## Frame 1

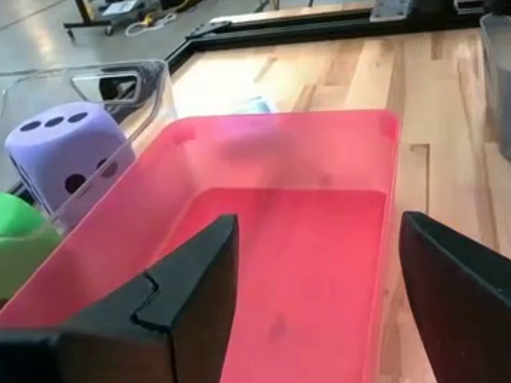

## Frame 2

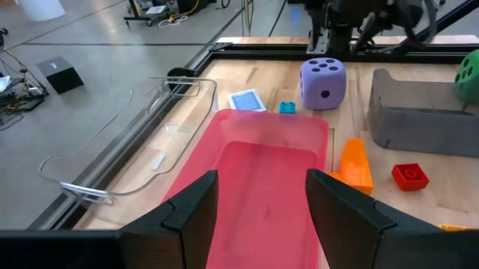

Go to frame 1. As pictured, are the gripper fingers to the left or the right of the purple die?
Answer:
Right
